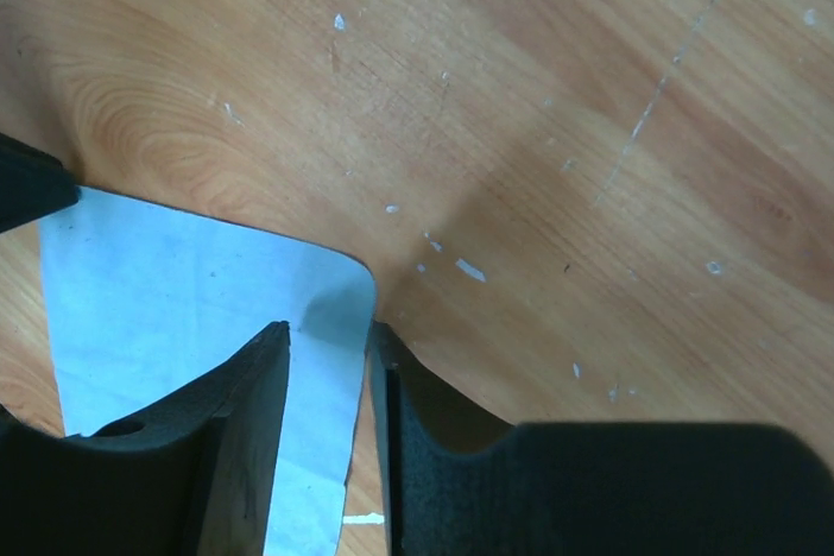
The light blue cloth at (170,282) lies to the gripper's left.
